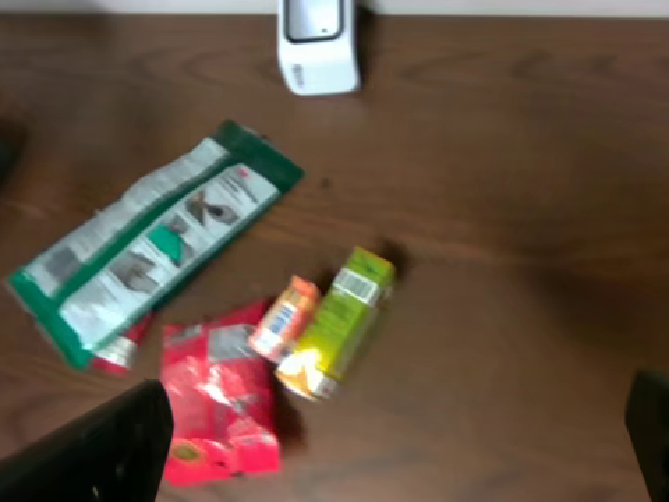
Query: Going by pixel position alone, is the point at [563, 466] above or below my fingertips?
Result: below
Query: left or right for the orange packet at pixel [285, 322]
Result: left
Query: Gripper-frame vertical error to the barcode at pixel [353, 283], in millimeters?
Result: down: 118
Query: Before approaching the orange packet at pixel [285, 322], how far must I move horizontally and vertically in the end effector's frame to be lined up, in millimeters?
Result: left: 92, down: 147
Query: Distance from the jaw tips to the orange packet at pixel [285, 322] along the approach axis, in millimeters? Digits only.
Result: 255
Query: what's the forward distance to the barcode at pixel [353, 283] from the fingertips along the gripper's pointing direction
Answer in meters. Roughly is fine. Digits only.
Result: 0.27
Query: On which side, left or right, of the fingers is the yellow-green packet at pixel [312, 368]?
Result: left
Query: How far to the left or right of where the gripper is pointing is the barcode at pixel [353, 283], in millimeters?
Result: left: 34
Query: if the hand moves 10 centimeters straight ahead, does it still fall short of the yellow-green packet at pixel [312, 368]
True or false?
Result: true
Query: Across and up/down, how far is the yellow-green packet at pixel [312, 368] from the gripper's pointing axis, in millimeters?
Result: left: 64, down: 167
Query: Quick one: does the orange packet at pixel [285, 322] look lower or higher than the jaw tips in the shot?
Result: higher
